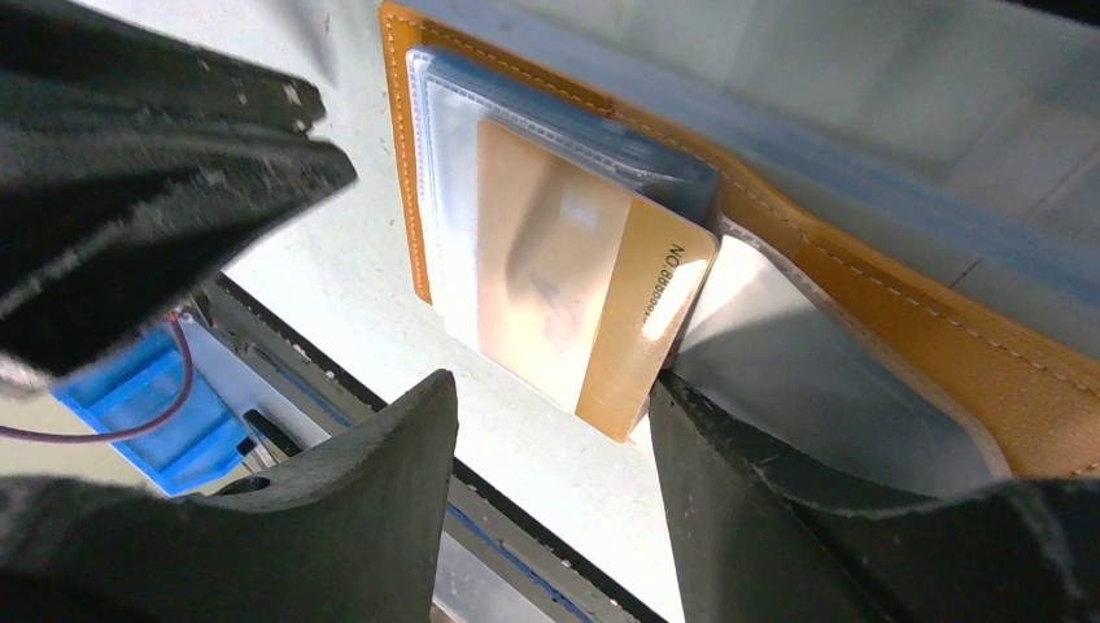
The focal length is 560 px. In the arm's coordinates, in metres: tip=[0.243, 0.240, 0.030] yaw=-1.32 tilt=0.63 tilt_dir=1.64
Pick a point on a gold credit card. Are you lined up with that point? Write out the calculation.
Gold credit card: pixel (593, 260)
Spot straight below the gripper: (562, 367)
Offset right in the image ≈ 0.009 m
Offset up in the image ≈ 0.043 m
Image right, in the arm's axes = (cos(yaw), sin(yaw)) = (cos(-1.32), sin(-1.32)) = (0.248, -0.969)
Image up, in the arm's axes = (-sin(yaw), cos(yaw)) = (0.969, 0.248)
Move = offset right × image right + offset up × image up = 0.009 × (0.248, -0.969) + 0.043 × (0.969, 0.248) = (0.044, 0.002) m
New position = tip + move = (0.243, 0.240) + (0.044, 0.002) = (0.287, 0.242) m
Length of the move = √(0.044² + 0.002²) = 0.044 m
Lined up (within 0.02 m)? 0.044 ≥ 0.02, so no
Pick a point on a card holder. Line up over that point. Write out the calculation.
Card holder: pixel (968, 357)
Spot straight below the gripper: (562, 367)
Offset right in the image ≈ 0.076 m
Offset up in the image ≈ 0.048 m
Image right, in the arm's axes = (cos(yaw), sin(yaw)) = (cos(-1.32), sin(-1.32)) = (0.248, -0.969)
Image up, in the arm's axes = (-sin(yaw), cos(yaw)) = (0.969, 0.248)
Move = offset right × image right + offset up × image up = 0.076 × (0.248, -0.969) + 0.048 × (0.969, 0.248) = (0.065, -0.062) m
New position = tip + move = (0.243, 0.240) + (0.065, -0.062) = (0.308, 0.178) m
Length of the move = √(0.065² + (-0.062)²) = 0.090 m
Lined up to begin with (within 0.02 m)? 0.090 ≥ 0.02, so no
